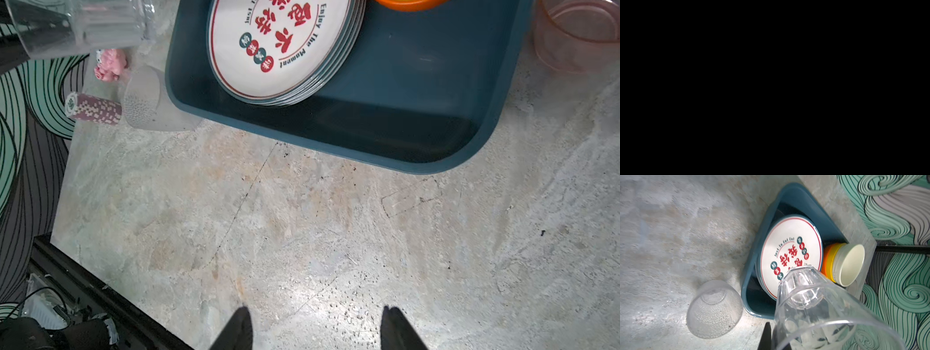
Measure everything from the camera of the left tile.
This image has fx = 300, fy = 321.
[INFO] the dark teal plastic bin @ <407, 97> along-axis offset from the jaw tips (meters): 0.219
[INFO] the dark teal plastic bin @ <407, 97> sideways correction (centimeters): 9.3 to the right
